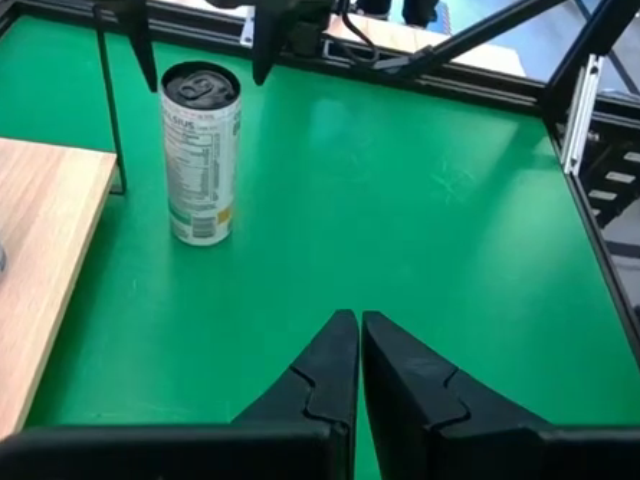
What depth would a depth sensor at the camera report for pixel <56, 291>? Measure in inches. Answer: 12.7 inches
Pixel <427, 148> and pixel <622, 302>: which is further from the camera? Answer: pixel <427, 148>
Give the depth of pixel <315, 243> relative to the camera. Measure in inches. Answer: 18.1 inches
